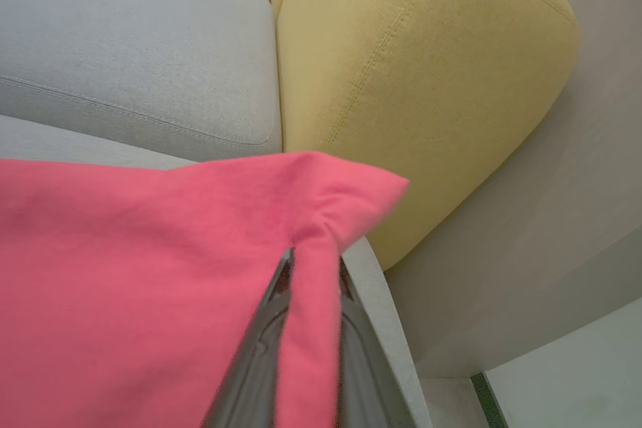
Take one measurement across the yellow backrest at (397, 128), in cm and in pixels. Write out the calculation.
Physical span ≈ 39.1 cm
Edge pixels: (283, 128), (533, 128)
Apparent span = 533 − 283 = 250 px
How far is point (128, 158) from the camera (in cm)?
32.0
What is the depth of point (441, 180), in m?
0.465
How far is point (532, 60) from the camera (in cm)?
35.2
